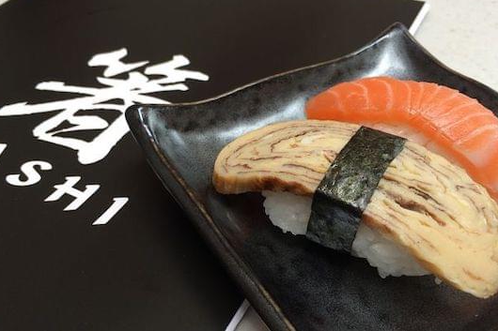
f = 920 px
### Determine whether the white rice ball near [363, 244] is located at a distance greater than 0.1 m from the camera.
yes

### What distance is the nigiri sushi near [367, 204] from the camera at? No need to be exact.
The depth is 0.24 m.

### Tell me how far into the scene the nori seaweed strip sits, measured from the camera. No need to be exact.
Looks like 0.24 m.

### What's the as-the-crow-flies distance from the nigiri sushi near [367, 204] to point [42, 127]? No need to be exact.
Close to 0.12 m.

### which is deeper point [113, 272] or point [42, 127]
Looks like point [42, 127].

